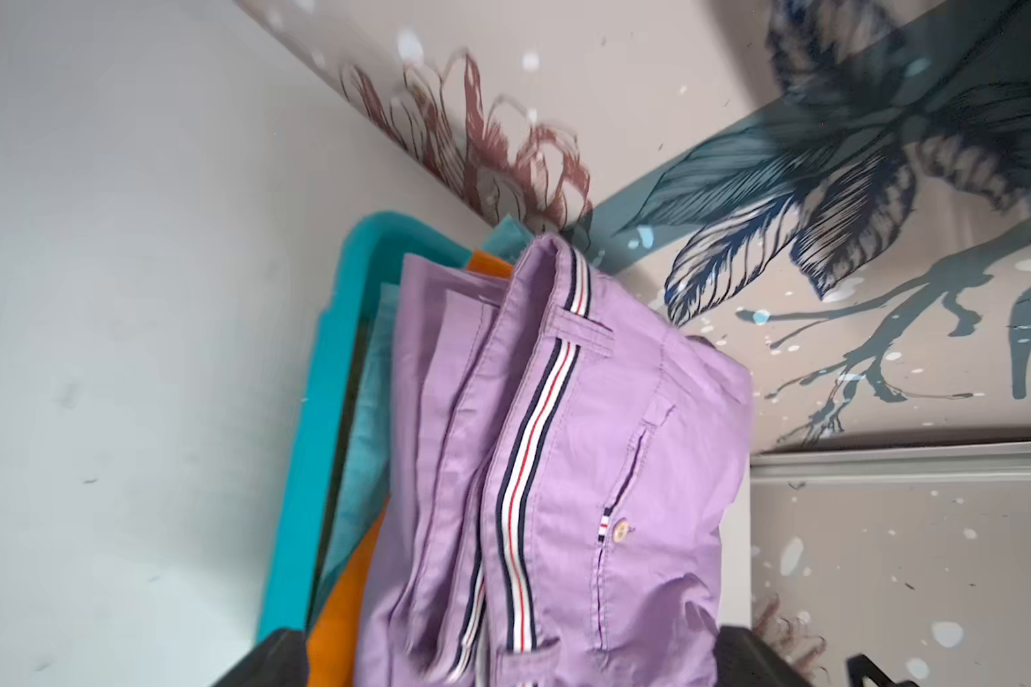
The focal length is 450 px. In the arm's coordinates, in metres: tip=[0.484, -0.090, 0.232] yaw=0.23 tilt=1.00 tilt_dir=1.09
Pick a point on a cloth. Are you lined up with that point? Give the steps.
Cloth: pixel (570, 423)
Going straight down, the gripper lands at: (300, 578)
Offset right in the image ≈ 0.105 m
Offset up in the image ≈ 0.064 m
Image right, in the arm's axes = (cos(yaw), sin(yaw)) = (cos(0.23), sin(0.23)) = (0.974, 0.228)
Image up, in the arm's axes = (-sin(yaw), cos(yaw)) = (-0.228, 0.974)
Move = offset right × image right + offset up × image up = 0.105 × (0.974, 0.228) + 0.064 × (-0.228, 0.974) = (0.088, 0.086) m
New position = tip + move = (0.484, -0.090) + (0.088, 0.086) = (0.572, -0.004) m
Length of the move = √(0.088² + 0.086²) = 0.123 m
Lined up (within 0.02 m)? 0.123 ≥ 0.02, so no
